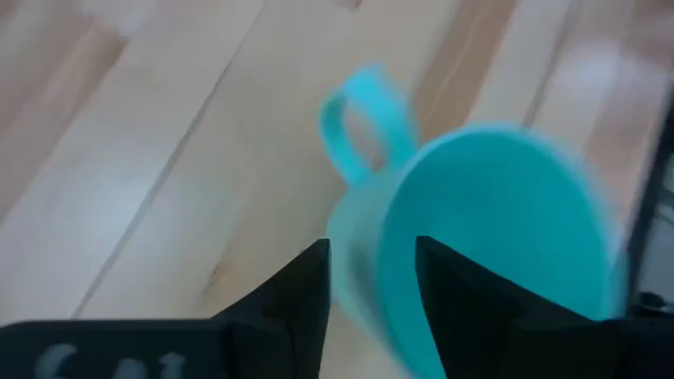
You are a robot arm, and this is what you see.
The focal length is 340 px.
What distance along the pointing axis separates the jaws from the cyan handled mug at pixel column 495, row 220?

3.0 centimeters

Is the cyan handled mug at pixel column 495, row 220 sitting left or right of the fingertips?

Right

